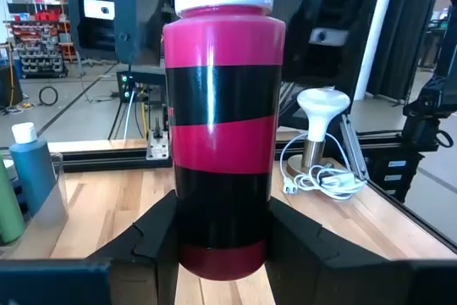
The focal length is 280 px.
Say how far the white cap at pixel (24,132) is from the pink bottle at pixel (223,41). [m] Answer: I get 0.404 metres.
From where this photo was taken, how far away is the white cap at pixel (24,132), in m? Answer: The depth is 0.385 metres.
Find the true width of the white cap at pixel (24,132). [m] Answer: It's about 0.028 metres across.
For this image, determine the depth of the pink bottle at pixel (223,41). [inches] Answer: Looks like 2.5 inches.
